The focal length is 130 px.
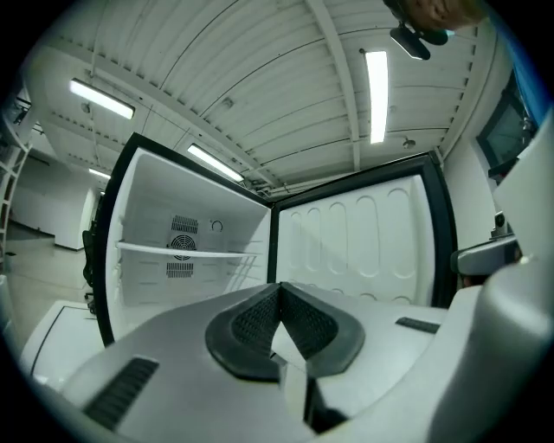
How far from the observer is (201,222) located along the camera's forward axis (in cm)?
42.2

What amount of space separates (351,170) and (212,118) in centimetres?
292.0

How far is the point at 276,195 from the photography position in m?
3.388

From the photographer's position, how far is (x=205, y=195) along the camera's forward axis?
0.309 metres

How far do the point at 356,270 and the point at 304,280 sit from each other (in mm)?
124

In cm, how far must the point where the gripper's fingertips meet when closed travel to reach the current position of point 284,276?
24.6

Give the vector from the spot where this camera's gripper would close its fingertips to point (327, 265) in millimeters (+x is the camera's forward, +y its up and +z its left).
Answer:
(145, -44, -95)

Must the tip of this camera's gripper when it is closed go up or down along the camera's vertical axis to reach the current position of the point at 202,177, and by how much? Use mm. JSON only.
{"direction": "up", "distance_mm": 137}

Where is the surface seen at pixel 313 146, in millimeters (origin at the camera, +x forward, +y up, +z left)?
(2150, 1309, -643)

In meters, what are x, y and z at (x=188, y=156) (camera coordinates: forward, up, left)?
(2.358, 1.366, 1.959)

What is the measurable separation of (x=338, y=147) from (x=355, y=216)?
2.455 m

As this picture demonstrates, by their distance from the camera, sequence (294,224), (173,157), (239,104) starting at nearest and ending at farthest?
(173,157) < (294,224) < (239,104)

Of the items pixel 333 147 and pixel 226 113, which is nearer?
pixel 226 113

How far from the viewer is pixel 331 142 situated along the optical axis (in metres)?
1.996

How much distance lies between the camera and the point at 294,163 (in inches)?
104.64

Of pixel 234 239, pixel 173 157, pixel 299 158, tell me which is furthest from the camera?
pixel 299 158

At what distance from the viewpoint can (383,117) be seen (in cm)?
100.1

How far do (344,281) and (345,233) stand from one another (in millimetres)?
94

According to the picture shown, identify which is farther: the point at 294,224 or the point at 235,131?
the point at 235,131

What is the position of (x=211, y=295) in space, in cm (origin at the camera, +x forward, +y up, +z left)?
(42.1, -29.1, 25.1)

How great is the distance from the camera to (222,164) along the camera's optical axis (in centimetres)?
212.2

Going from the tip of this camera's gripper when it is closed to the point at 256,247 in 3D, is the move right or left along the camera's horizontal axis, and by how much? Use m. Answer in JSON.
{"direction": "left", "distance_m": 0.078}

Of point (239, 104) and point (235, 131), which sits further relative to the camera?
point (235, 131)

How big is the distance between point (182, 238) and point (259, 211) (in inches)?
10.35

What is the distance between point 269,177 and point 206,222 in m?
2.794

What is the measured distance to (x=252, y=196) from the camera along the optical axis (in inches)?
14.34

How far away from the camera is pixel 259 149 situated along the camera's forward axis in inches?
89.99
